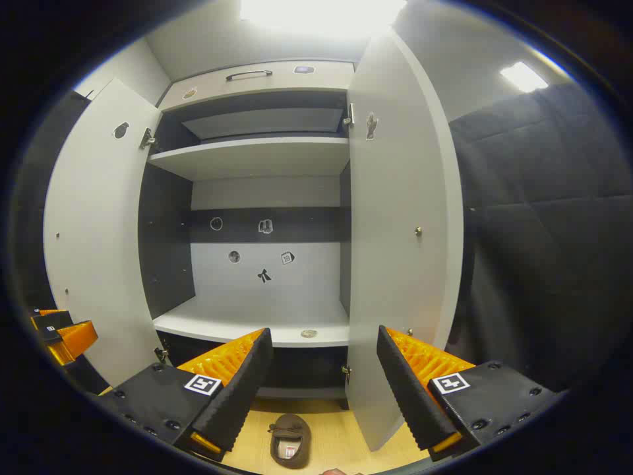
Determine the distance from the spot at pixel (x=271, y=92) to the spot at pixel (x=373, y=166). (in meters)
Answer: About 0.351 m.
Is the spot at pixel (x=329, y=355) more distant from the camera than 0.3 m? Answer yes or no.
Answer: Yes.
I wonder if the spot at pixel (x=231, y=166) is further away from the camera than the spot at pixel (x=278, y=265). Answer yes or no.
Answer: No.
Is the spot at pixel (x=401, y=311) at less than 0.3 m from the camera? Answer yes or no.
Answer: Yes.
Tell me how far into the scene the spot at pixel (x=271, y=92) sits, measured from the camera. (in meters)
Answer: About 0.367 m.
